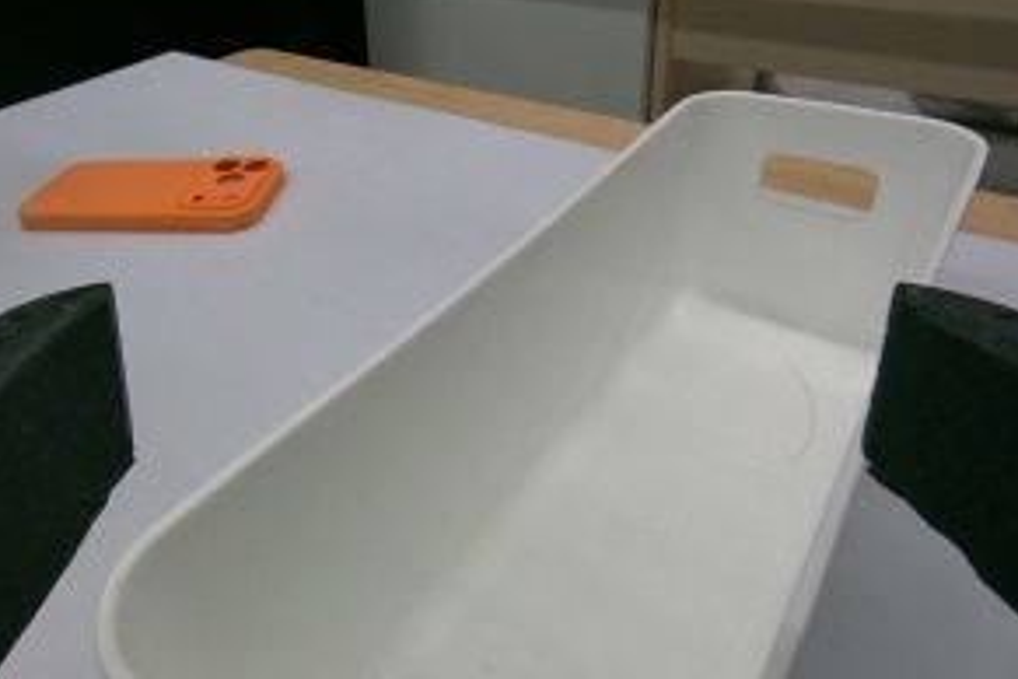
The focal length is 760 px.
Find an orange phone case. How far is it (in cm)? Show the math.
Position in the image: (211, 194)
Opposite edges: (36, 192), (278, 192)
Size in the image = 278 - 36 = 242 px
Real size ≈ 15.2 cm
Depth = focal length × real size / size in the image = 760 × 15.2 / 242 = 47.7 cm
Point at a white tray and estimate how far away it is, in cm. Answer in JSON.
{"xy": [547, 505], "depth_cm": 24.5}
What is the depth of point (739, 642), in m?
0.202
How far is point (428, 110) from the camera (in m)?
0.564
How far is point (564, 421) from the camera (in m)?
0.266
